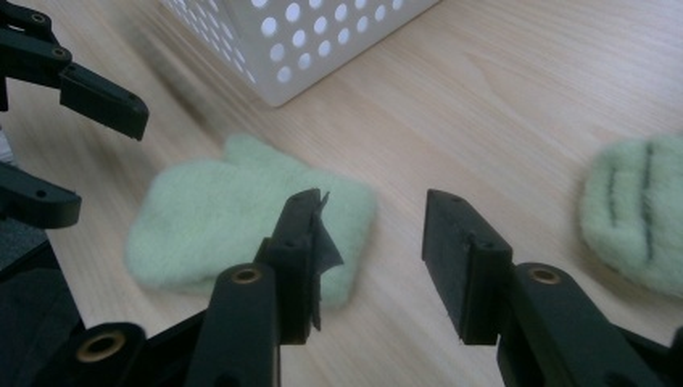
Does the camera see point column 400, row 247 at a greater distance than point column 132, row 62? no
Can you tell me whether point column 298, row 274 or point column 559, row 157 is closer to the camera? point column 298, row 274
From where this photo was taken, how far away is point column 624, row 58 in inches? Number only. 8.1
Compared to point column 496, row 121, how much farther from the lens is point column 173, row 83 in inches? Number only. 2.1
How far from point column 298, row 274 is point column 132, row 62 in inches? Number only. 10.8
